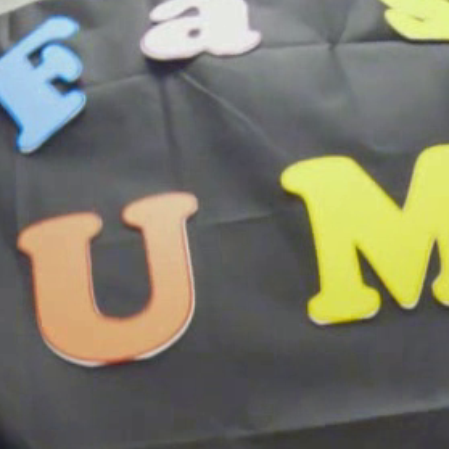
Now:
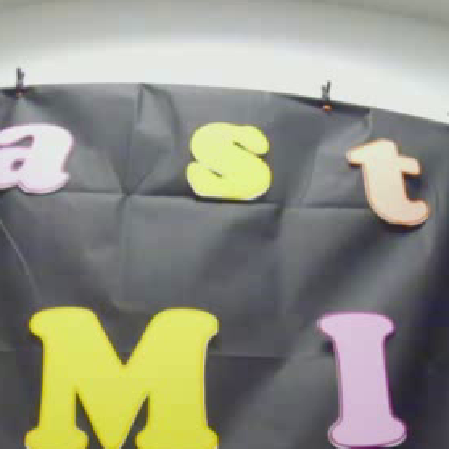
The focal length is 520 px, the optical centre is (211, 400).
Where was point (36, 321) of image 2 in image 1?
[288, 176]
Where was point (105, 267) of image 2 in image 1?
[344, 113]
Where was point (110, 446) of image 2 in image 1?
[406, 300]
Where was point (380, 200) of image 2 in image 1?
out of view
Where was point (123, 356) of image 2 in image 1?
[397, 200]
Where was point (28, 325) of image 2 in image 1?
[279, 183]
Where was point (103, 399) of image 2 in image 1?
[388, 249]
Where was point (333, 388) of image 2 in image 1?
out of view
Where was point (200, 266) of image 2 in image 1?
[443, 103]
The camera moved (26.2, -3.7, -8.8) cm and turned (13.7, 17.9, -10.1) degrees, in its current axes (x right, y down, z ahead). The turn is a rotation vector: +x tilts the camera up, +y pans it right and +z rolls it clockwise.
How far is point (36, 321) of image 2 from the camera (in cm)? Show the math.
Same point in image 1: (288, 176)
Lens distortion: too large to triangulate
Estimated depth ≈ 93.5 cm
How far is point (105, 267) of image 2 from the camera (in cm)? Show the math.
Same point in image 1: (344, 113)
Lens distortion: too large to triangulate
Estimated depth ≈ 97.5 cm
